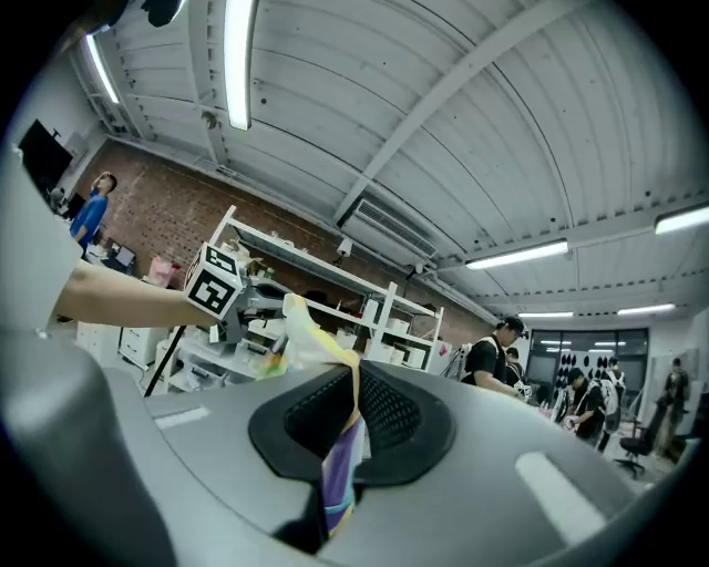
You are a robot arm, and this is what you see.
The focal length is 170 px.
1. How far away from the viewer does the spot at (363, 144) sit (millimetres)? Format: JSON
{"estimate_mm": 1315}
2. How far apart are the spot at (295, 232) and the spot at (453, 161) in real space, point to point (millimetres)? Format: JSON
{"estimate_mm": 2065}
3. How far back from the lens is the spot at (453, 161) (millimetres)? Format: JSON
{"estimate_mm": 1160}
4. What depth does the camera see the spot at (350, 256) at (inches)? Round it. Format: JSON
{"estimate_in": 100}
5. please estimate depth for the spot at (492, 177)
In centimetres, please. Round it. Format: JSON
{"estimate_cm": 112}
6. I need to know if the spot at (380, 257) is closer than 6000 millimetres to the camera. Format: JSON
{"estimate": true}
